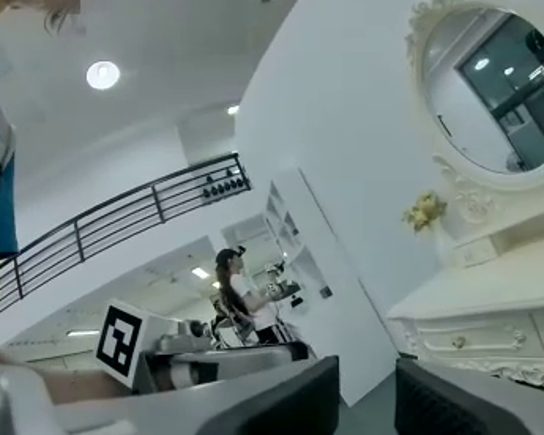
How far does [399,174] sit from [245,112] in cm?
254.9

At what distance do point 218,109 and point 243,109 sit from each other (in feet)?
7.387

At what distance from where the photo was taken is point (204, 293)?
5.245m

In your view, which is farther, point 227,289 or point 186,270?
point 186,270

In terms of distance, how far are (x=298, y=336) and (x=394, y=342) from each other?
0.780m

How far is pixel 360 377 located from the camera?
1.477 meters

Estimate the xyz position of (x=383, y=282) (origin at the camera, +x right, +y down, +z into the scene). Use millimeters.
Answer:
(701, 423, 1379)

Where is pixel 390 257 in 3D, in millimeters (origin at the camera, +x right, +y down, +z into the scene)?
(657, 224, 1222)

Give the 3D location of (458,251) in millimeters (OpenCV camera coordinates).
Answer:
(593, 102, 608)

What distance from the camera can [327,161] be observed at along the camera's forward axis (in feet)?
5.087

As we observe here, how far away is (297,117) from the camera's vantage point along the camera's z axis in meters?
1.741

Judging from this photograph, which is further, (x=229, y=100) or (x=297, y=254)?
(x=229, y=100)

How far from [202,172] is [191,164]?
51.5 centimetres

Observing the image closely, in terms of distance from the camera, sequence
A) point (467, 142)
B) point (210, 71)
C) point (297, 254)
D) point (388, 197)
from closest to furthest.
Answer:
point (467, 142) < point (388, 197) < point (297, 254) < point (210, 71)

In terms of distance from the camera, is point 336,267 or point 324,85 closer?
point 324,85

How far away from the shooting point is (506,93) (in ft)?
1.422

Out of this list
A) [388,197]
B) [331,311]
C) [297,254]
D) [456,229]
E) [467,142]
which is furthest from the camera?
[297,254]

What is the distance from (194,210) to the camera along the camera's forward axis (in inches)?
159.45

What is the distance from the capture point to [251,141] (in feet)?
10.355

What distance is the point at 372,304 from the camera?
64.66 inches

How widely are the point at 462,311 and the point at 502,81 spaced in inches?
26.71

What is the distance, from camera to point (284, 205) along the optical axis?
2.010 meters

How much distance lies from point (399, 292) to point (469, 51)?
1266mm
